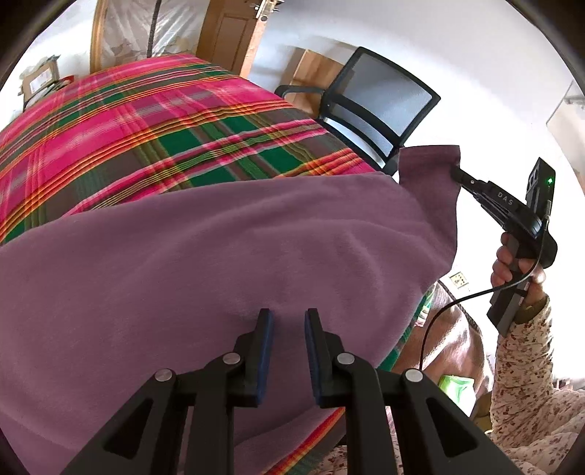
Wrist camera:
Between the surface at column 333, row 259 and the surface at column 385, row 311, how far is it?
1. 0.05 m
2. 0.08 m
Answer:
1. 0.05 m
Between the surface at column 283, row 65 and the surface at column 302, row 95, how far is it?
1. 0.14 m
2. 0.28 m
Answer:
2. 0.28 m
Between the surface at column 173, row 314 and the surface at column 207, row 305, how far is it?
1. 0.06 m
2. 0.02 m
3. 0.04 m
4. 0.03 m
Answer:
2. 0.02 m
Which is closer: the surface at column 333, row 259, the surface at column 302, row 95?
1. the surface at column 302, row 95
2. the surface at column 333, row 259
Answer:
2. the surface at column 333, row 259
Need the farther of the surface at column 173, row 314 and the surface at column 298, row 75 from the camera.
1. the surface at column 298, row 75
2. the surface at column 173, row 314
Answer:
1. the surface at column 298, row 75
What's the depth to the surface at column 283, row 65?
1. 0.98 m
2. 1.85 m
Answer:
1. 0.98 m
